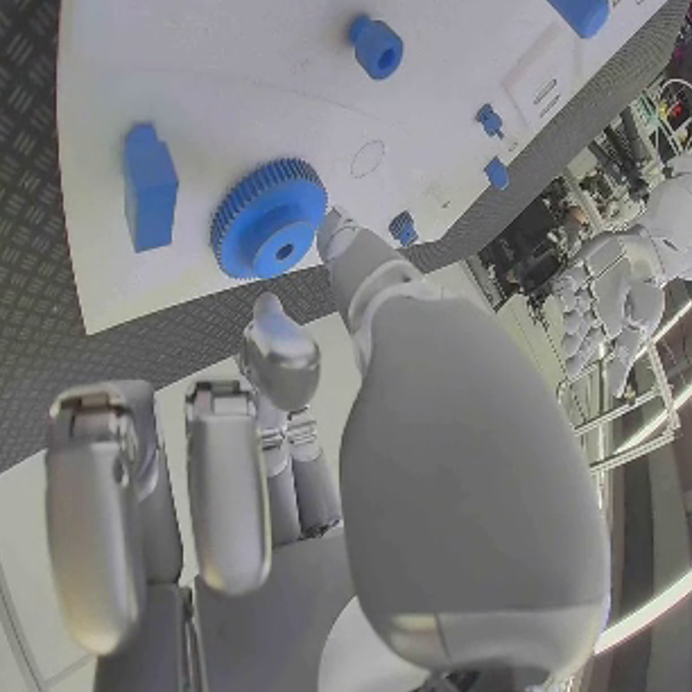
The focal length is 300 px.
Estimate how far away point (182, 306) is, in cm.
17.0
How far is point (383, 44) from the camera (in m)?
0.072
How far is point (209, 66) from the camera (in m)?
0.070
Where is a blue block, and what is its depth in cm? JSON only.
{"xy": [150, 186], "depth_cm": 6.7}
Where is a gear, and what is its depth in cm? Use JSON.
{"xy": [270, 220], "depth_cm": 13.0}
